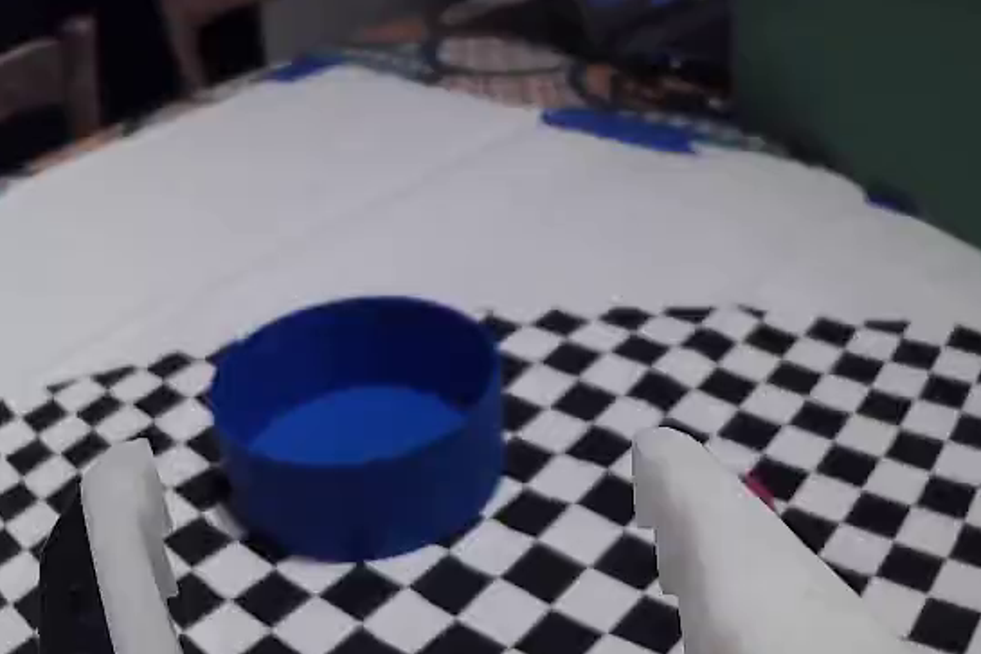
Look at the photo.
Input: Check whether the width of the box is under 4.8cm. Yes or no?
Output: No.
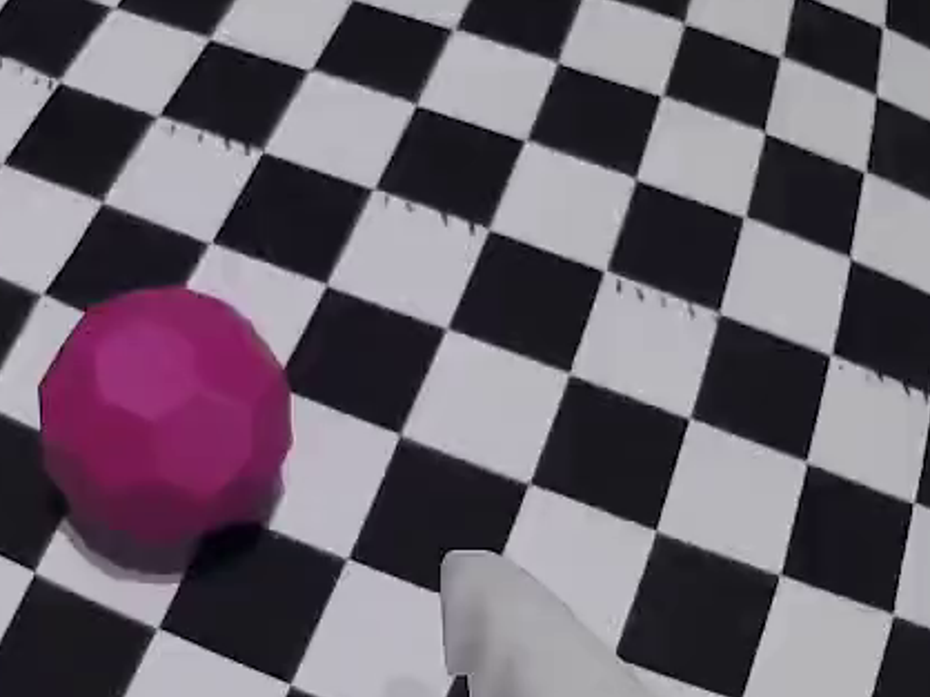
Input: Check whether the width of the pink ball is under 2cm. Yes or no?
Output: No.
